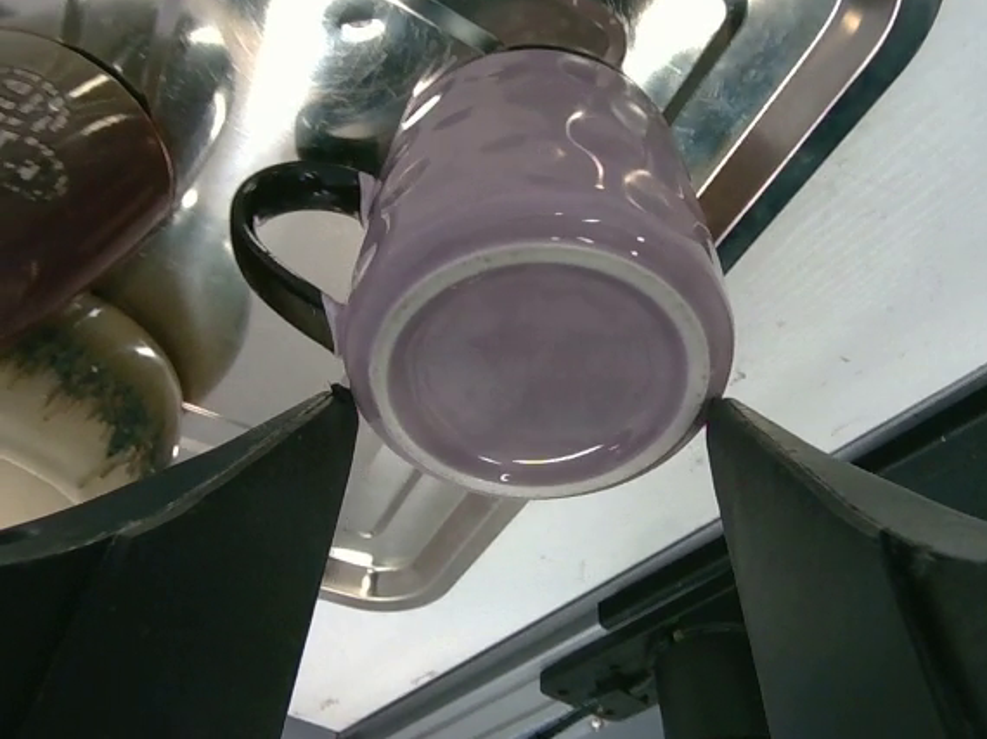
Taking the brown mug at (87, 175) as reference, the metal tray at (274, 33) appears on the right side in the photo.
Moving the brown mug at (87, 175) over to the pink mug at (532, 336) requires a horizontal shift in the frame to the right.
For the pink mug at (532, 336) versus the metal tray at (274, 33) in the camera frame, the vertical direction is down.
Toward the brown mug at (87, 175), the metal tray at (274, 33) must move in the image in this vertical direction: down.
